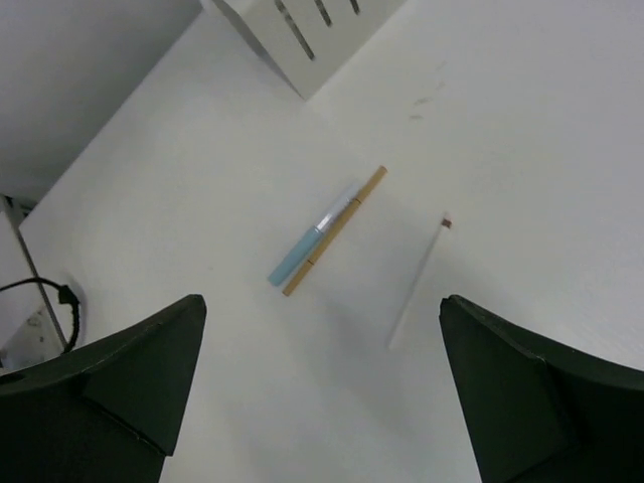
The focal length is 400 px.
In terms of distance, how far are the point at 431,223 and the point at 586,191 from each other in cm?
12.1

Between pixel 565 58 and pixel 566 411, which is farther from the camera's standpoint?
pixel 565 58

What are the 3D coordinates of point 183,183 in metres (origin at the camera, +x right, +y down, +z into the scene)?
(-0.173, -0.074, 0.468)

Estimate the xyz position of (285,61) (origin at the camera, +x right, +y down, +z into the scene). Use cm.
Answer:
(-4.2, -17.6, 37.6)

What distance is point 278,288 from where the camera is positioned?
386 mm

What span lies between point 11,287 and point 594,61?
71.4 centimetres

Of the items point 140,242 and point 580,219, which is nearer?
point 580,219

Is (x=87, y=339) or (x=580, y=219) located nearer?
(x=580, y=219)

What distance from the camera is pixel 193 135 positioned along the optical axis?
481 millimetres

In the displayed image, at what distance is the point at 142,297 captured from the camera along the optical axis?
1.475ft

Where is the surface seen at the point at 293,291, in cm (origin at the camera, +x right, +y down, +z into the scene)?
(-3.4, 4.3, 37.9)

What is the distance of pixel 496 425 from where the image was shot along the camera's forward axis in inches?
4.03

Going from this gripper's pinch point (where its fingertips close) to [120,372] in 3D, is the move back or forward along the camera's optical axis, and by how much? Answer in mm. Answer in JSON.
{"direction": "back", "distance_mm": 61}

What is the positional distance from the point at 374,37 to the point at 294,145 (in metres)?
0.142

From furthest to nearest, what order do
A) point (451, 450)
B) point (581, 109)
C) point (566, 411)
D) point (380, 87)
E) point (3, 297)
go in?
point (3, 297), point (380, 87), point (581, 109), point (451, 450), point (566, 411)

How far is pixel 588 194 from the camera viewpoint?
304 mm

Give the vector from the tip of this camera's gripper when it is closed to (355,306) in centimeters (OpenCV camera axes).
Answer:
(2.6, 3.2, 20.4)

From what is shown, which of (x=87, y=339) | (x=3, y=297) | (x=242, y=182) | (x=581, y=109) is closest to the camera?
(x=581, y=109)

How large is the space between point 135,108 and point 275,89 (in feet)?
0.727

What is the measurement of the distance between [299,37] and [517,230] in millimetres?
265

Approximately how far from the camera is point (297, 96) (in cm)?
43.6

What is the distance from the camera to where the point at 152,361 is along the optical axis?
0.104 m

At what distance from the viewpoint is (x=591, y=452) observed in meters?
0.066

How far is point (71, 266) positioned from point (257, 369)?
31.1 centimetres

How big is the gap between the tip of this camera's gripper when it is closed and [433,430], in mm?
215

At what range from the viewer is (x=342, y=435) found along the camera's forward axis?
330 millimetres

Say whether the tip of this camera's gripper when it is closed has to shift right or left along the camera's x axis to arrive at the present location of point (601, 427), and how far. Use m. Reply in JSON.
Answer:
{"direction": "right", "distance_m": 0.047}
